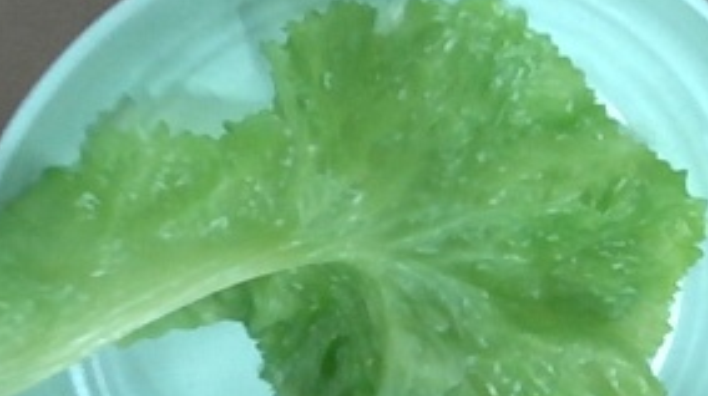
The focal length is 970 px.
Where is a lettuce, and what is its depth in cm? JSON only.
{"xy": [447, 250], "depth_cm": 22.0}
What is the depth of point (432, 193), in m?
0.22
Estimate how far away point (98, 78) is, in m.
0.20
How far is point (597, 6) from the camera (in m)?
0.22
